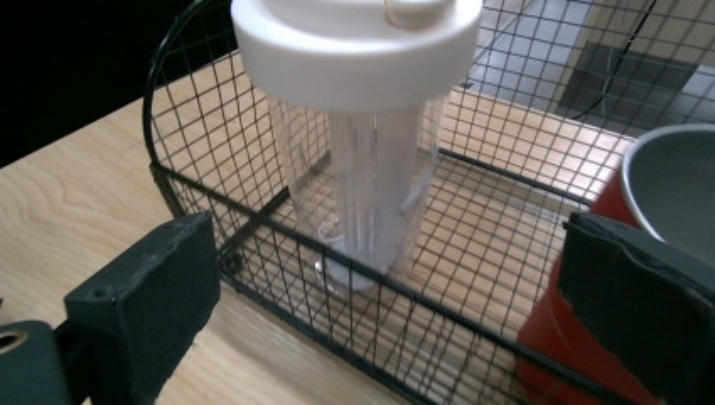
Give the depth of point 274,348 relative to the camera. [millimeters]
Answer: Approx. 221 mm.
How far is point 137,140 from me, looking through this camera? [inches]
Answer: Approx. 14.5 in.
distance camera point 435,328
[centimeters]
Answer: Approx. 22.6 cm.
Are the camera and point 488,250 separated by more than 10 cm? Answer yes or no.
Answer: Yes.
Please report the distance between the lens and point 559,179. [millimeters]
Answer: Approx. 317 mm.
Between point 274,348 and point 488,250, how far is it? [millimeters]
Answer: Approx. 162 mm.
